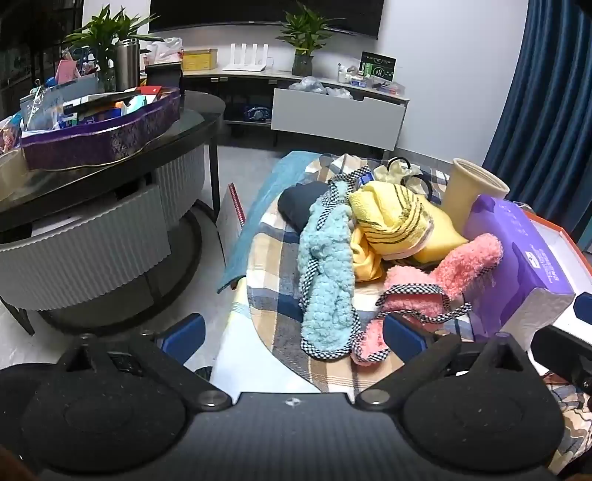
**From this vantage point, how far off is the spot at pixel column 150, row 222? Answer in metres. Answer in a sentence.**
The camera sees the spot at pixel column 150, row 222 at a depth of 0.415m.

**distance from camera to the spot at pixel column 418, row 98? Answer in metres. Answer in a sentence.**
From where the picture was taken, the spot at pixel column 418, row 98 is about 1.394m away.

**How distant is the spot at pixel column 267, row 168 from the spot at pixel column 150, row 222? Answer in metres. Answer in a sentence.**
The direct distance between the spot at pixel column 150, row 222 and the spot at pixel column 267, row 168 works out to 0.993m.

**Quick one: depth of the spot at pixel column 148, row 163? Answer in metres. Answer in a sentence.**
The range from the camera to the spot at pixel column 148, row 163 is 0.374m.

